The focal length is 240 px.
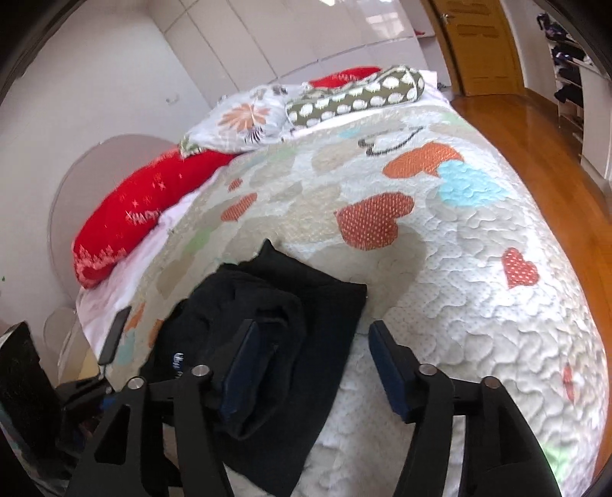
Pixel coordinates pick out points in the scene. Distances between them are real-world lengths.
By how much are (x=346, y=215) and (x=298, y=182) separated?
16.4 cm

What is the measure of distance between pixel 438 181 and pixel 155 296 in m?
0.509

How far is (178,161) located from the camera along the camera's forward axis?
0.718 meters

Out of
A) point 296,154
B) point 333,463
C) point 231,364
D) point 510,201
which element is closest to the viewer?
point 231,364

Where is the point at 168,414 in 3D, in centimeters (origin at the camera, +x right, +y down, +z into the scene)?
(-5.2, 5.5, 6.0)

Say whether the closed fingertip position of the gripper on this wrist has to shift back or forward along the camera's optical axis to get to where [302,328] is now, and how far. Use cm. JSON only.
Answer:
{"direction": "forward", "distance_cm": 3.8}

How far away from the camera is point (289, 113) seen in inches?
23.83

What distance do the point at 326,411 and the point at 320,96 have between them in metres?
0.728

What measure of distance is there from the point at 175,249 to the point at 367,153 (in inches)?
18.20

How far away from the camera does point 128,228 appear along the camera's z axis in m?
0.704

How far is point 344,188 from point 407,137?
162mm

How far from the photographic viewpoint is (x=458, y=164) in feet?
0.785

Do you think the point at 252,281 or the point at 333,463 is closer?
the point at 333,463

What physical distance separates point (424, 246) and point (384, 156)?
0.634 feet

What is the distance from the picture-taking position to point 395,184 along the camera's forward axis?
0.875ft

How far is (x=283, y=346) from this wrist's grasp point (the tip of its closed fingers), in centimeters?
4.4

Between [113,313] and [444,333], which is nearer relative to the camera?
[444,333]

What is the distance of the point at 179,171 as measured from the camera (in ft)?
2.377

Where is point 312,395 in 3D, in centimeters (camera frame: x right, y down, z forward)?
(0.0, 9.3, 14.7)

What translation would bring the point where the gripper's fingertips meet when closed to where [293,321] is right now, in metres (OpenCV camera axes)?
(-0.014, 0.006, 0.038)

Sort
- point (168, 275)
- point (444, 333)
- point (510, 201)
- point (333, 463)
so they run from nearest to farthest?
point (333, 463)
point (444, 333)
point (510, 201)
point (168, 275)

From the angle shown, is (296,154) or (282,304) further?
(296,154)

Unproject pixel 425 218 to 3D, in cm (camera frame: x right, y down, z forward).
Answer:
(11.6, -4.6, 21.8)

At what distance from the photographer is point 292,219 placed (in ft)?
1.071

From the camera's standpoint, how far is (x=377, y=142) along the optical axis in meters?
0.366

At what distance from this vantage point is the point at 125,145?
1231 mm

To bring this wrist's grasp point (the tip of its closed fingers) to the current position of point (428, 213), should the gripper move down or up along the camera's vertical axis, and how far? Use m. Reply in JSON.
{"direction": "up", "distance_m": 0.088}
